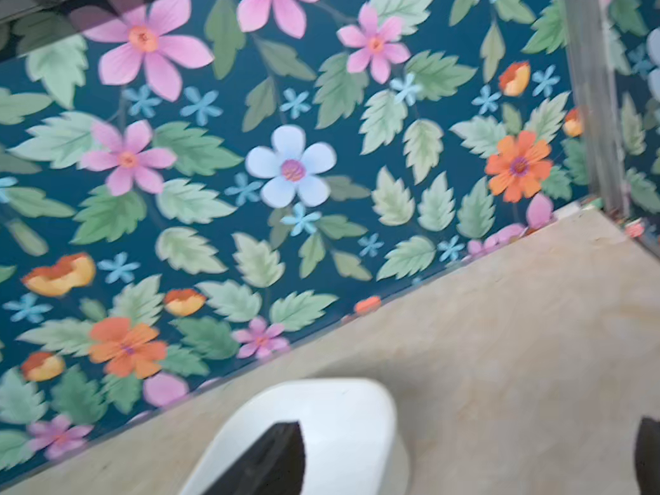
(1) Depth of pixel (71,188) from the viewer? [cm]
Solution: Roughly 49.3 centimetres
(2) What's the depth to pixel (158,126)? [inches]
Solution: Roughly 18.1 inches
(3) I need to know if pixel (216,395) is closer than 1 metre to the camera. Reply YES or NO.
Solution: YES
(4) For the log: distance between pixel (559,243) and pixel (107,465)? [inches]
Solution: Roughly 21.2 inches
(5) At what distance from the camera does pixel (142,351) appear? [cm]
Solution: Roughly 58.8 centimetres
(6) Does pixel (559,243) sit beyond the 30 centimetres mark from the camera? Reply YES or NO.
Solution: YES
